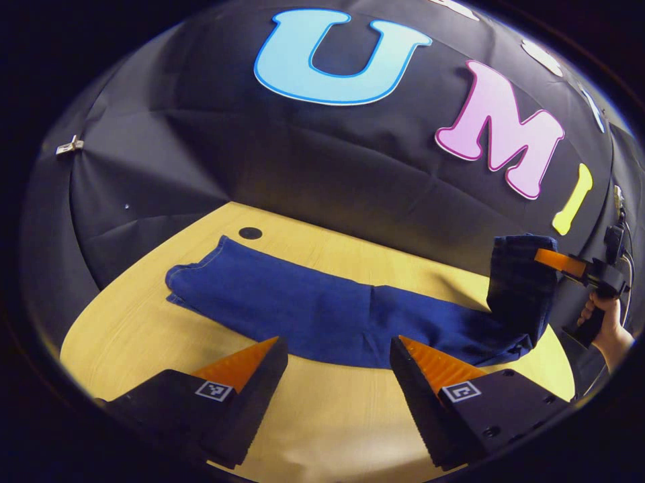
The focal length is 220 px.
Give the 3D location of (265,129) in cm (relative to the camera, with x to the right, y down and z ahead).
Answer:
(-12.0, -25.8, 37.2)

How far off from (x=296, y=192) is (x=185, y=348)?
1.366 feet

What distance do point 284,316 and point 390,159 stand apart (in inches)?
14.45

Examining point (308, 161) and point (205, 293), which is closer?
point (205, 293)

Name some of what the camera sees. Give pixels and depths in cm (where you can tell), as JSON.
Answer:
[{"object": "counter", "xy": [328, 415]}, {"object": "table", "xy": [134, 336]}, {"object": "jeans", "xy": [314, 309], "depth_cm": 31.6}]

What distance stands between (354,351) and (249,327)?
0.487ft

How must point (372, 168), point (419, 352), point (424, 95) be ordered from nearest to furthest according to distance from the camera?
1. point (419, 352)
2. point (424, 95)
3. point (372, 168)

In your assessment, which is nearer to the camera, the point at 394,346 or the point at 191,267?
the point at 394,346

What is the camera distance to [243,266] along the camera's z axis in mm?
354

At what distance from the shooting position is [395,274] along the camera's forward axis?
0.461 metres

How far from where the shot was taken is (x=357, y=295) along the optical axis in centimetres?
36.3

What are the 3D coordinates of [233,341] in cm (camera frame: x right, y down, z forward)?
(-12.0, 14.7, 23.8)

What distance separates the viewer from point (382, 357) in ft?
0.831

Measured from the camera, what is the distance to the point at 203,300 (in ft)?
0.884

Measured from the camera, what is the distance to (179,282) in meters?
0.272

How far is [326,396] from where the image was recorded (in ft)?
0.636

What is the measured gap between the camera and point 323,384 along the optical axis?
0.687 feet

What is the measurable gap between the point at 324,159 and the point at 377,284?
1.003 feet
